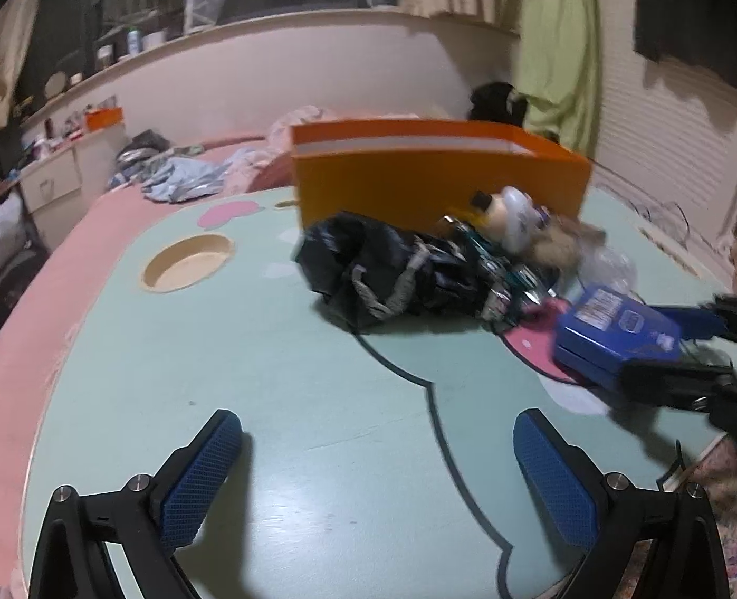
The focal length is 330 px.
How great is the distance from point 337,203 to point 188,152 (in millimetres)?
1307

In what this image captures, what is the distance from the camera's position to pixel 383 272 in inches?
5.42

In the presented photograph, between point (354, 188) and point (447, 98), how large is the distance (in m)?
1.355

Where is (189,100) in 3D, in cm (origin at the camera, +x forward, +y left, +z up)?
(103.5, 75.7, 85.1)

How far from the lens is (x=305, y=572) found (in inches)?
2.74

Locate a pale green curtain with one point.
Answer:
(558, 54)

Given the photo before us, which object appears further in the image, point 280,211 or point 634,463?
point 280,211

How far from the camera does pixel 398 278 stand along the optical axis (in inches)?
5.36

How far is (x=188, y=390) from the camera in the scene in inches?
4.85

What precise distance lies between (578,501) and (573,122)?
1119 millimetres

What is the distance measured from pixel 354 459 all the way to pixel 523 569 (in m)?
0.070

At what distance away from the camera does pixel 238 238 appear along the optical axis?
23.0 cm

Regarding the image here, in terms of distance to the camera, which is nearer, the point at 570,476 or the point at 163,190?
the point at 570,476

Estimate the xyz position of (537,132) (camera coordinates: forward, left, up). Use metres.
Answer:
(0.880, -0.555, 0.569)

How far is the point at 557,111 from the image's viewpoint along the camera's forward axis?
0.779 m

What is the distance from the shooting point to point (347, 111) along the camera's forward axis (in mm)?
1210

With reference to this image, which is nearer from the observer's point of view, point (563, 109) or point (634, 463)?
point (634, 463)

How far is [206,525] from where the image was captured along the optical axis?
3.09 inches
